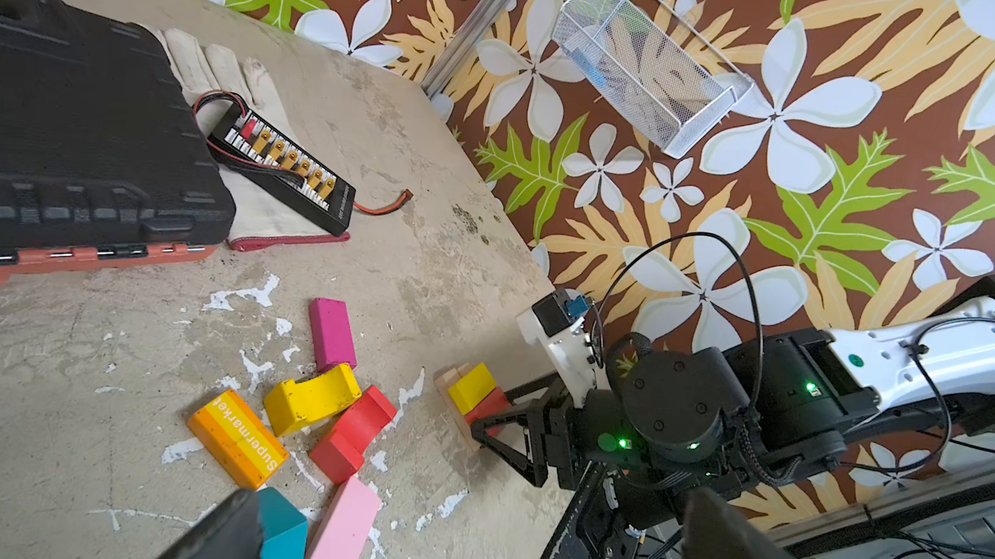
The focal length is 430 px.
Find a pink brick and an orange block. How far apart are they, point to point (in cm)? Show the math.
Pink brick: at (336, 550), depth ≈ 27.0 cm
Orange block: at (226, 425), depth ≈ 26.7 cm
Offset across the image ≈ 10.2 cm
Depth offset = 27.0 − 26.7 = 0.3 cm
Distance = √(offset across the image² + depth offset²) = √(10.2² + 0.3²) = 10.2 cm
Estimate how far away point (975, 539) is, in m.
0.56
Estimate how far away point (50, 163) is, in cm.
23.3
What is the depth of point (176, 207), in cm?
27.4
